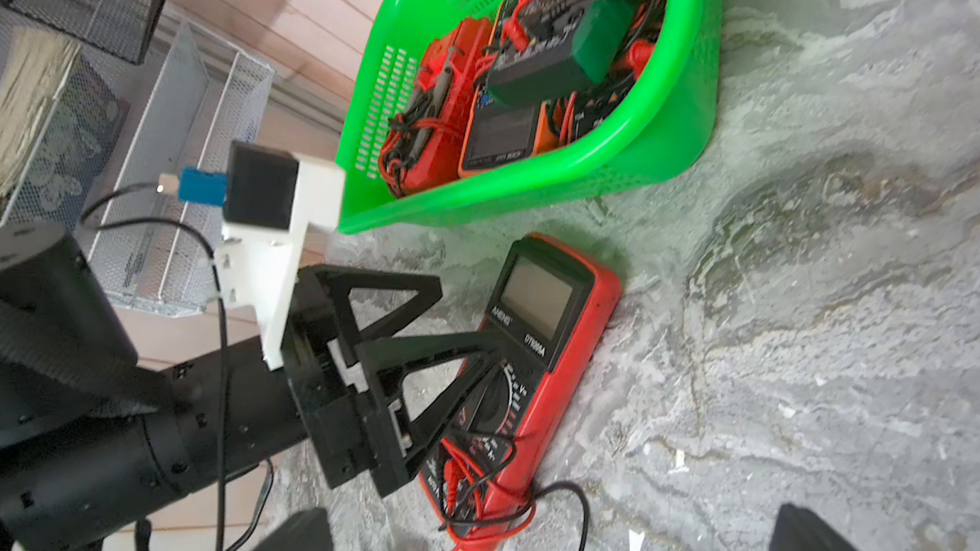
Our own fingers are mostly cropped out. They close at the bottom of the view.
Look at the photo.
Distance from the claw tips to the red multimeter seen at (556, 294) is estimated at 8.3 inches.
